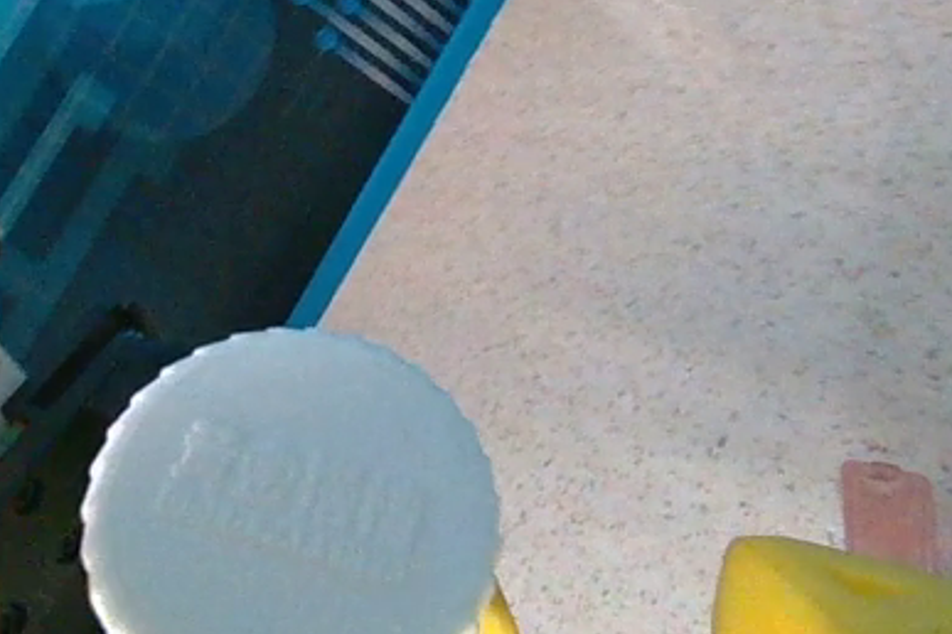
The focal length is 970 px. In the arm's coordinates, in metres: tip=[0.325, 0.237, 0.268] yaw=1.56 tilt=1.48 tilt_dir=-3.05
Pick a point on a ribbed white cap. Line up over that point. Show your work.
Ribbed white cap: at (291, 546)
Going straight down, the gripper lands at: (350, 588)
Gap right in the image ≈ 0.001 m
Gap up in the image ≈ 0.000 m
Image right, in the arm's axes = (cos(yaw), sin(yaw)) = (cos(1.56), sin(1.56)) = (0.011, 1.000)
Image up, in the arm's axes = (-sin(yaw), cos(yaw)) = (-1.000, 0.011)
Move = gap right * image right + gap up * image up = 0.001 * (0.011, 1.000) + 0.000 * (-1.000, 0.011) = (0.000, 0.001) m
Goal = tip + move = (0.325, 0.237) + (0.000, 0.001) = (0.325, 0.238) m
Length of the move = sqrt(0.000^2 + 0.001^2) = 0.001 m
Lined up before moving (within 0.02 m)? 0.001 < 0.02, so yes
